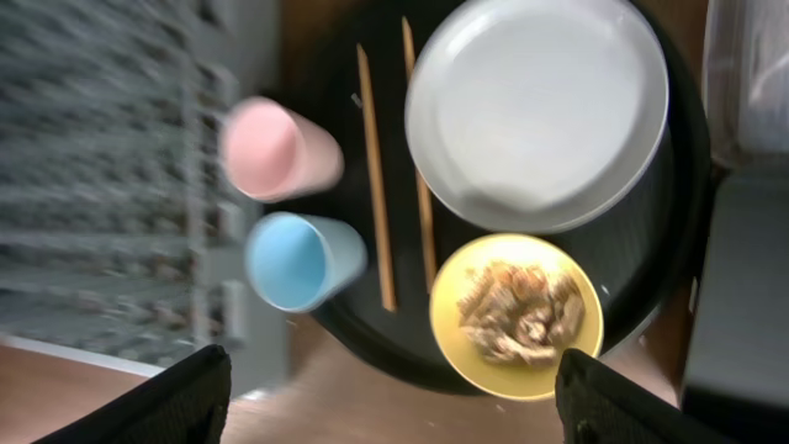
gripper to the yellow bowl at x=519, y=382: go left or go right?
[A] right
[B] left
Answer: A
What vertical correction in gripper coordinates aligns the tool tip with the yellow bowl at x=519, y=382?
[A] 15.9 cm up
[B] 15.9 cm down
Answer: B
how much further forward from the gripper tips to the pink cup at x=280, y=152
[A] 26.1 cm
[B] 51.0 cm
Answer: A
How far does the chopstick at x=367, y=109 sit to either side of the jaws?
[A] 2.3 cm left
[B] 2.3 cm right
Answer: A
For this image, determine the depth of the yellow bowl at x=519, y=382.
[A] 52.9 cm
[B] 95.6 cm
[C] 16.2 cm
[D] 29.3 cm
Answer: D
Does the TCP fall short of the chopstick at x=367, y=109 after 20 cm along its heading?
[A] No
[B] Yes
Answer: B
